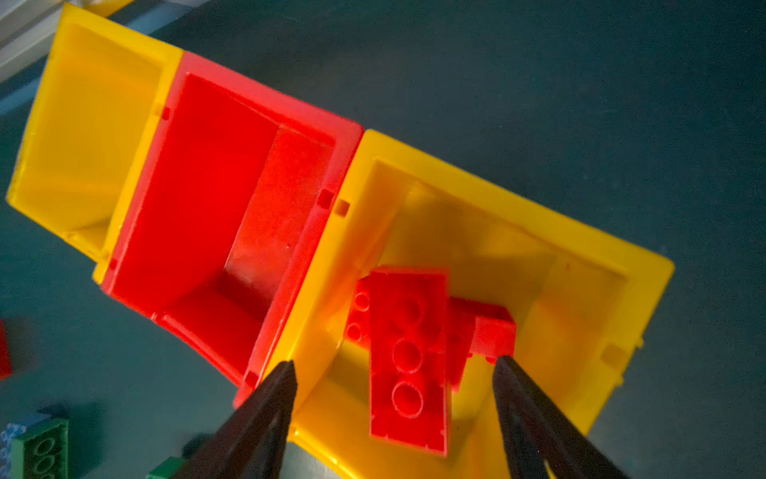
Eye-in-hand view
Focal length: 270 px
To move the yellow bin at pixel (110, 68) off the picture by the shortest route, should it be slid right or left? left
Suppose you stand behind the camera facing the same way. Which shoulder, right or left, is the yellow bin at pixel (110, 68) farther from? right
